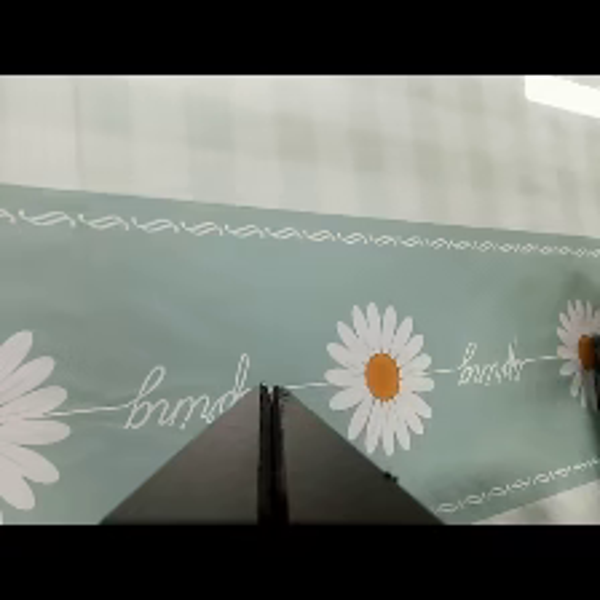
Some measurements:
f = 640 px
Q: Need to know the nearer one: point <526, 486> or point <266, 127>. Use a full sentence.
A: Of point <526, 486> and point <266, 127>, the one in front from the camera's view is point <266, 127>.
